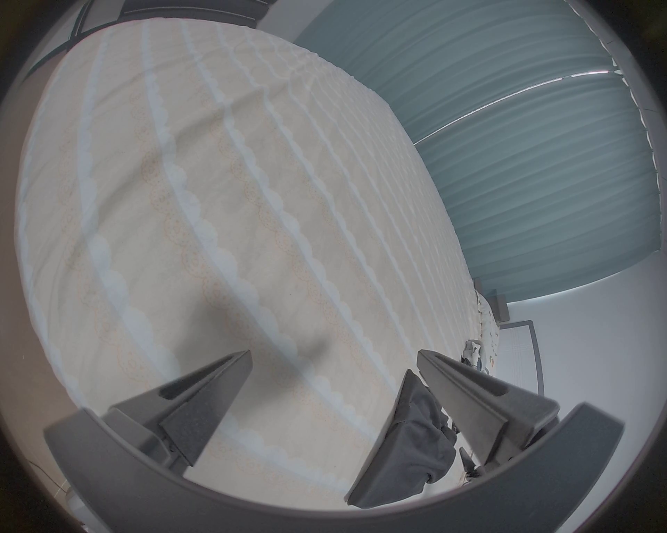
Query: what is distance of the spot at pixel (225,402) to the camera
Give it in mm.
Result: Around 59 mm.
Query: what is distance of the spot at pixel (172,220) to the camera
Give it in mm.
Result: Around 102 mm.
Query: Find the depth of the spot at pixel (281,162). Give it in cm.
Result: Around 18.6 cm.
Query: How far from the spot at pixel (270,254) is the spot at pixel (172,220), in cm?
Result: Around 8.4 cm.
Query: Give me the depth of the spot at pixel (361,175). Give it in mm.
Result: Around 308 mm.
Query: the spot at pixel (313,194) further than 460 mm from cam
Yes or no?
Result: No.
